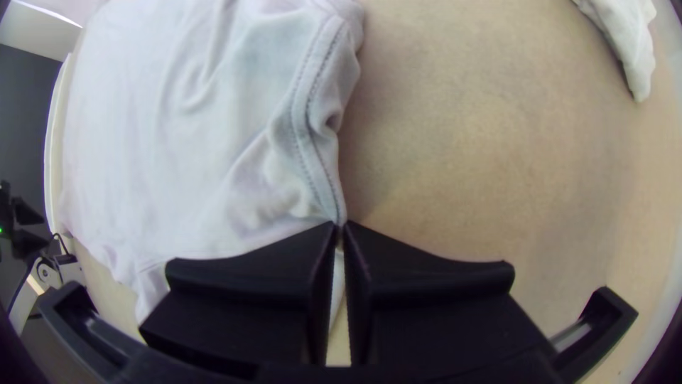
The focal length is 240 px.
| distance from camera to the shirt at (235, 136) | 0.127 metres. |
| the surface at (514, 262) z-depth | 0.096 metres. |
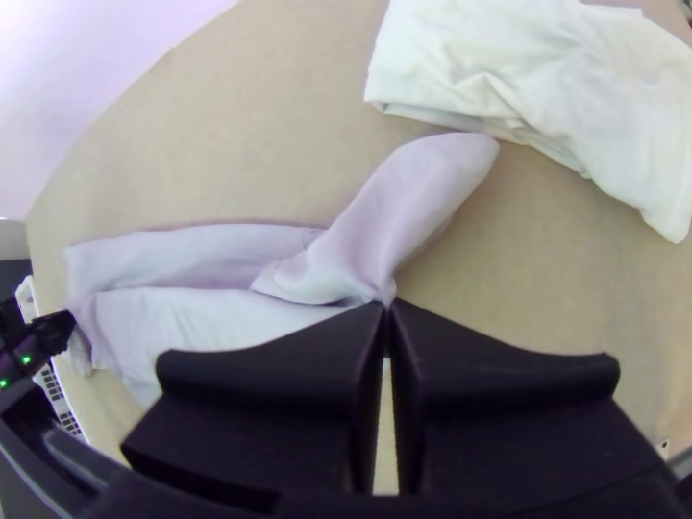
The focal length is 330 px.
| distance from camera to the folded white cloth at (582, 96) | 0.169 metres. |
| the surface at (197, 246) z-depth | 0.291 metres. |
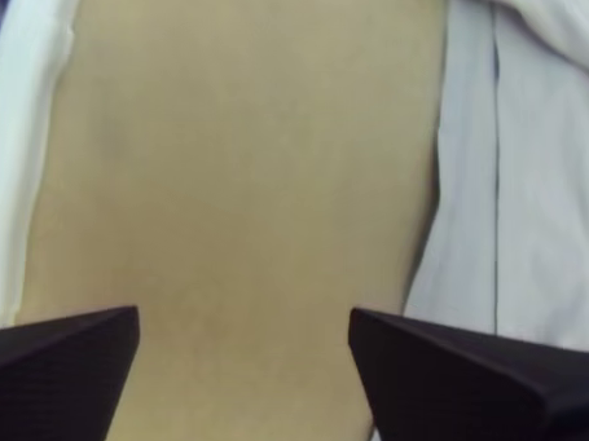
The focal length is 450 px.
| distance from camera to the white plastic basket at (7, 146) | 0.119 metres. |
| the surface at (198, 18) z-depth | 0.147 metres. |
